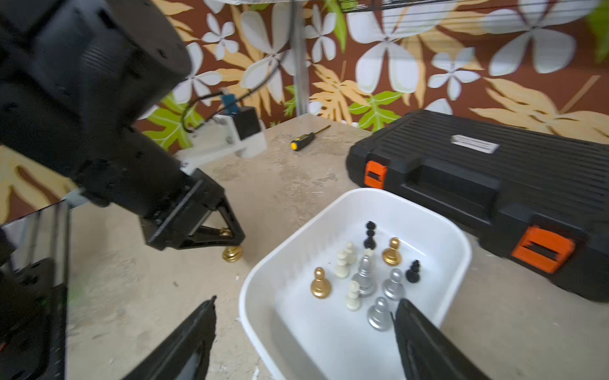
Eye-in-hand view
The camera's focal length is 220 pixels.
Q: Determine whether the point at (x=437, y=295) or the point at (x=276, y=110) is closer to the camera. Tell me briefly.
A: The point at (x=437, y=295), I think.
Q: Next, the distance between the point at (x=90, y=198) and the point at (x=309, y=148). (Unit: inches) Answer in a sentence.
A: It's about 18.8 in.
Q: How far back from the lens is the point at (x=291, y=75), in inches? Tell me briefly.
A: Maybe 31.1 in.
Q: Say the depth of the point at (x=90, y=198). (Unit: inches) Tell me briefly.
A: Somewhere near 6.5 in.
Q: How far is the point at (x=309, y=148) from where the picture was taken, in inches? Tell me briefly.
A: About 23.5 in from the camera.
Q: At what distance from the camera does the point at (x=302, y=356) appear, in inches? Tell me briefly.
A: Approximately 9.0 in.
